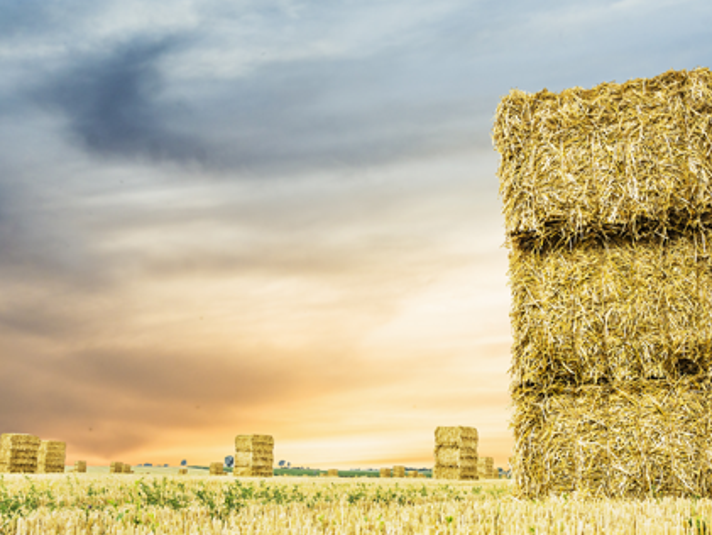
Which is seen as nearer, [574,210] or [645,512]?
[645,512]

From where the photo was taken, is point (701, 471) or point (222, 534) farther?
point (701, 471)

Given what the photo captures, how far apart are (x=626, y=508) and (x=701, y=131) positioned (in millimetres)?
5002

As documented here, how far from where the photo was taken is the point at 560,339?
8.38 metres

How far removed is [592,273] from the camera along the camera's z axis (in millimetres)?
8484

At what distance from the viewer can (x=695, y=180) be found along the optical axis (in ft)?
26.7

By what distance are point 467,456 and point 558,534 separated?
19372mm

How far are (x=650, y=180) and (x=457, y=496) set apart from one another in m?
5.20

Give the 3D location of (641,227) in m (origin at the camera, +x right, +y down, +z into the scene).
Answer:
(3.62, -0.50, 8.38)

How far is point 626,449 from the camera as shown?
26.3 feet

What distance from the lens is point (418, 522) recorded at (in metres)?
4.50

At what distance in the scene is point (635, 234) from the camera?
8.33m

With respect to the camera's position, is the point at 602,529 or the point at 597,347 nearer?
the point at 602,529

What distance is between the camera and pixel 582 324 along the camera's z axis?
8.35 meters

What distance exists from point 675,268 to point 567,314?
1.44 meters

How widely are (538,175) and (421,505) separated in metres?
4.48

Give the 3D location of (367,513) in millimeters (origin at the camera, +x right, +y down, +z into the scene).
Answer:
(101, 2015, 5505)

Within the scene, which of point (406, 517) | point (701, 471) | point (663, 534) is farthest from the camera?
point (701, 471)

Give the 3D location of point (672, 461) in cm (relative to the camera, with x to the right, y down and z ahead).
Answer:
(373, 228, 782)

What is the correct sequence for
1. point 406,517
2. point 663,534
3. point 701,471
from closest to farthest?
point 663,534 < point 406,517 < point 701,471

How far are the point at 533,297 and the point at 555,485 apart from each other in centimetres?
234

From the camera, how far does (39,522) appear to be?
494cm

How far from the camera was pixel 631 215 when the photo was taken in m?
8.23
